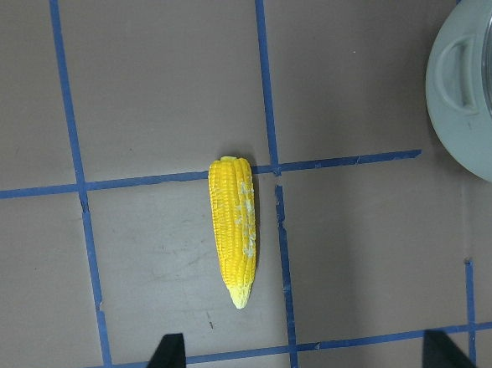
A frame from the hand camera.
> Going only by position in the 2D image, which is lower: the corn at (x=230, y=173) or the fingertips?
the fingertips
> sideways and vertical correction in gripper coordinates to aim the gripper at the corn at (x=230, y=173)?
left: 2.3 in, up: 2.4 in
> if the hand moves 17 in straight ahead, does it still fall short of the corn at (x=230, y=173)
no
